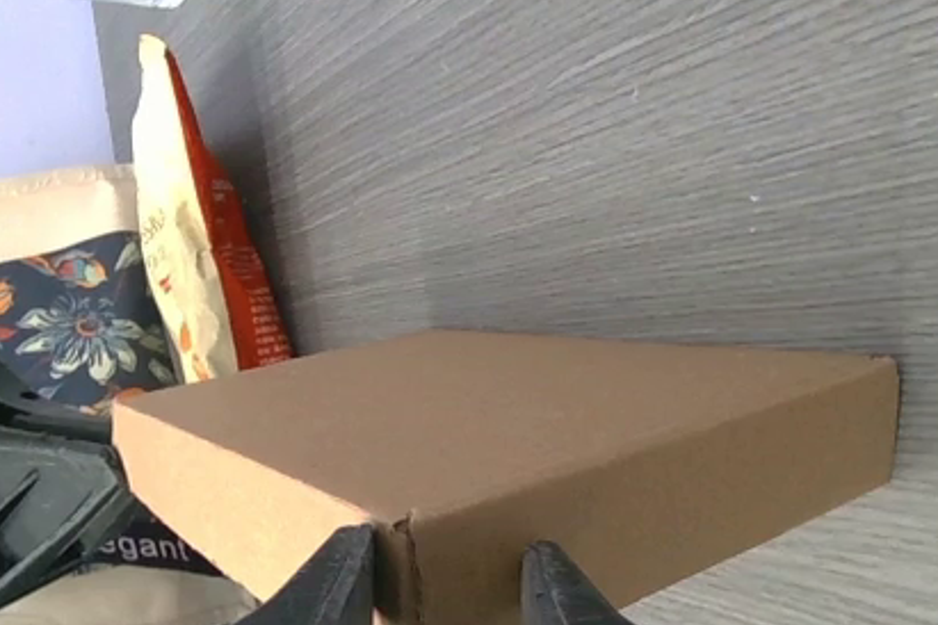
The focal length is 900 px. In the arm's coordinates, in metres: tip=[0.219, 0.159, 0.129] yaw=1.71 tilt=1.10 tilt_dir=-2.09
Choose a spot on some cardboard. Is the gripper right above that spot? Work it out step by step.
Cardboard: at (656, 459)
Going straight down, the gripper lands at: (873, 440)
Gap right in the picture ≈ 0.004 m
Gap up in the picture ≈ 0.010 m, after correcting for the viewing angle (in raw pixels, the point is below the landing spot)
Picture right, in the arm's axes = (cos(yaw), sin(yaw)) = (cos(1.71), sin(1.71)) = (-0.139, 0.990)
Picture up, in the arm's axes = (-sin(yaw), cos(yaw)) = (-0.990, -0.139)
Move = gap right × picture right + gap up × picture up = 0.004 × (-0.139, 0.990) + 0.010 × (-0.990, -0.139) = (-0.010, 0.003) m
Goal = tip + move = (0.219, 0.159) + (-0.010, 0.003) = (0.209, 0.162) m
Distance to move = √((-0.010)² + 0.003²) = 0.010 m
Lined up (within 0.02 m)? 0.010 < 0.02, so yes
